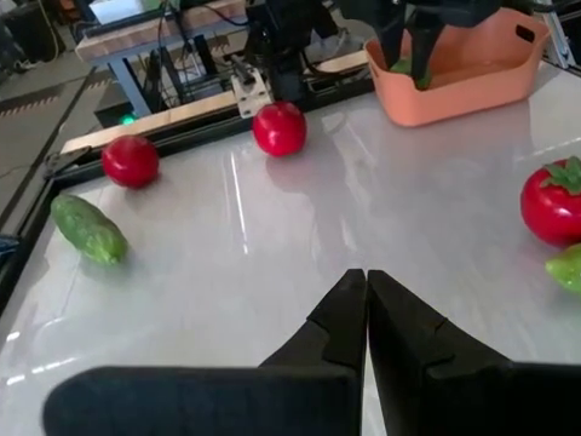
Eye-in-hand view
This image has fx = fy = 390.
Input: If the picture were mirrored horizontally, on which side of the cucumber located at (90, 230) would the red tomato located at (277, 121) show up, right or left?
A. right B. left
Output: B
Input: If a sideways scanning beam hits the red tomato located at (277, 121) after the cucumber, is it travelling toward the right or left?
A. right B. left
Output: A
